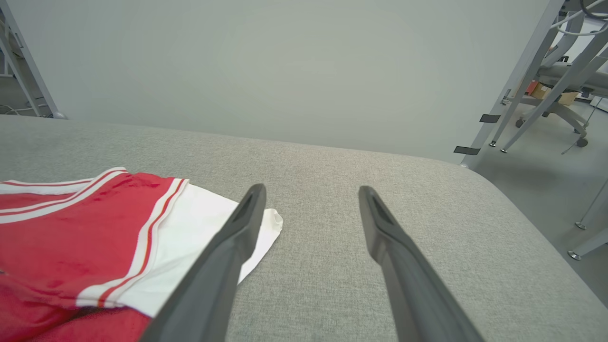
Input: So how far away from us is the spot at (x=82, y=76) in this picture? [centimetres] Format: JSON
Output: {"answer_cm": 59.8}
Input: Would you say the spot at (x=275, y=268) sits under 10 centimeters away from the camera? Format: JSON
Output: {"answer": false}
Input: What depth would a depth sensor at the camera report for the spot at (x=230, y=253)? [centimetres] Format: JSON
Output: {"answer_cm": 7.2}
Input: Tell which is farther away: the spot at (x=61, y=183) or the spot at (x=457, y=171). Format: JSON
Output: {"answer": "spot at (x=457, y=171)"}
